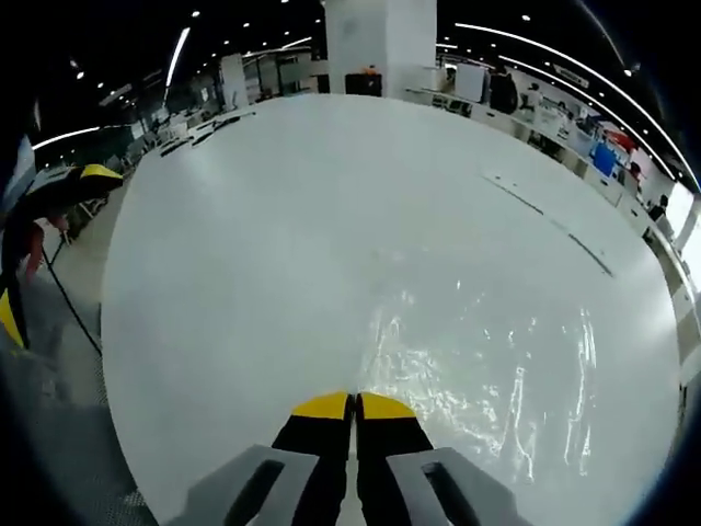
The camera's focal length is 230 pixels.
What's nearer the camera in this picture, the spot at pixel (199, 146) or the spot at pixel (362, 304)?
the spot at pixel (362, 304)
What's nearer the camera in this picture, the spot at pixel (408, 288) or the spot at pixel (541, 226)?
the spot at pixel (408, 288)
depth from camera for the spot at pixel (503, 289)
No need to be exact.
18 cm
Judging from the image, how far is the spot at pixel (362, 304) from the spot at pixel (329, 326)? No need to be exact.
3 cm
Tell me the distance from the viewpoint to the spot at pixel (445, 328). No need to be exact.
16 cm
